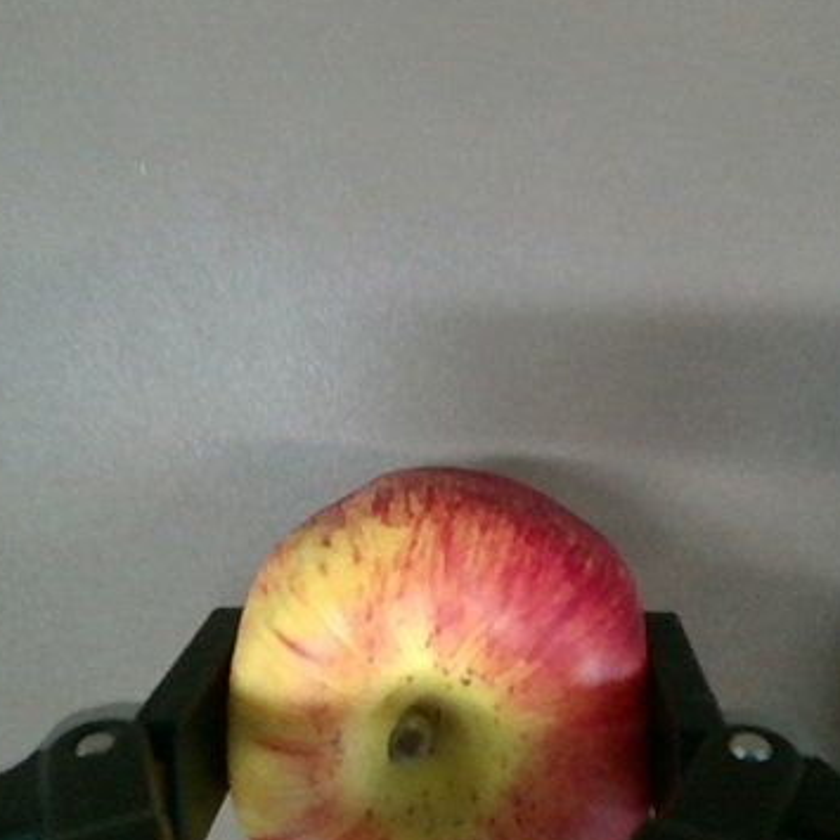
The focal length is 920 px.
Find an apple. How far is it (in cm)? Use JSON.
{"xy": [438, 718], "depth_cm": 13.0}
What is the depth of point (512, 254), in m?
0.199
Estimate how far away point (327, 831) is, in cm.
12.7
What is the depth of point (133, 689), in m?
0.200
